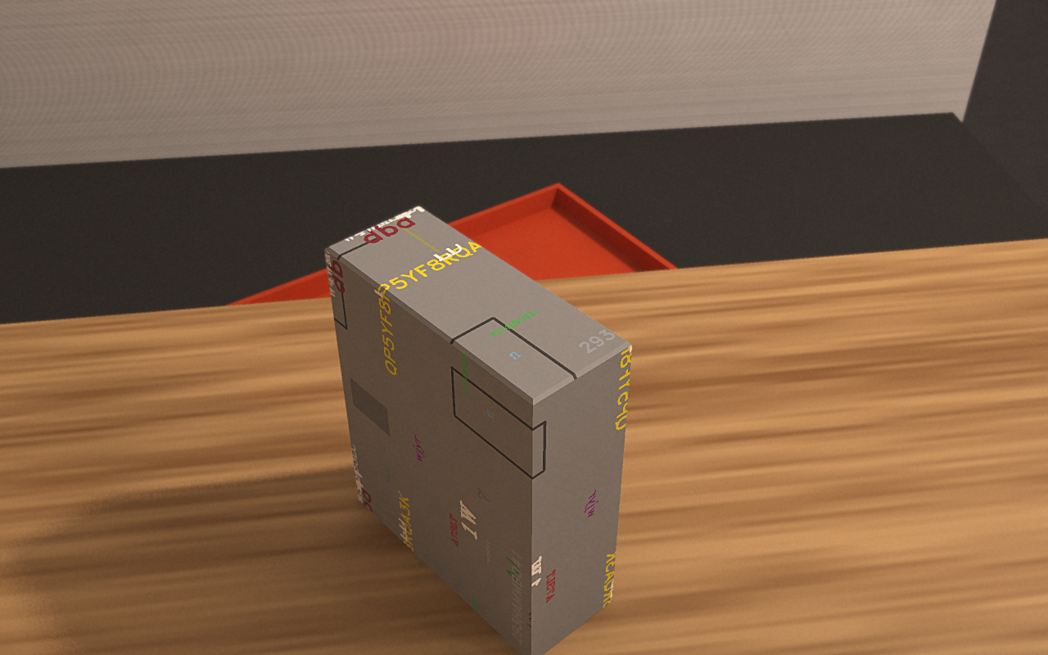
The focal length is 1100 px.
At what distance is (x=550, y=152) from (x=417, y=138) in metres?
0.12

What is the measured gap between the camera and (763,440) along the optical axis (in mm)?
334

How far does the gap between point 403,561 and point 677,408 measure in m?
0.10

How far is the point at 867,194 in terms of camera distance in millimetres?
908

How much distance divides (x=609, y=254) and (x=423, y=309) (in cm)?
60.3

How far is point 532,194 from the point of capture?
0.87 m

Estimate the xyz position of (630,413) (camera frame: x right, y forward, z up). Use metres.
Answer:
(0.033, 0.343, -0.027)

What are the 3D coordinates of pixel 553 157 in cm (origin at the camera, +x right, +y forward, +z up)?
(2.6, 95.5, 14.8)

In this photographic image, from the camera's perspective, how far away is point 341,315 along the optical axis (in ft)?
0.88

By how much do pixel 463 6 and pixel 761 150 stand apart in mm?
288

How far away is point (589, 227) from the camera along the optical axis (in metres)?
0.86

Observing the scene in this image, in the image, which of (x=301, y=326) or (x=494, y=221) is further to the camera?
(x=494, y=221)

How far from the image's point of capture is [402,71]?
931 millimetres

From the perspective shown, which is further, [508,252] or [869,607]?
[508,252]

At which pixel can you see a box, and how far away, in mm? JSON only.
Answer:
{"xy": [482, 423], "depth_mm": 237}

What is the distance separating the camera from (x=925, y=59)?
984 mm

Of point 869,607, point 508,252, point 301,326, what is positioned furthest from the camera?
point 508,252

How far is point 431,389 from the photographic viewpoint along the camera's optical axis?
249mm
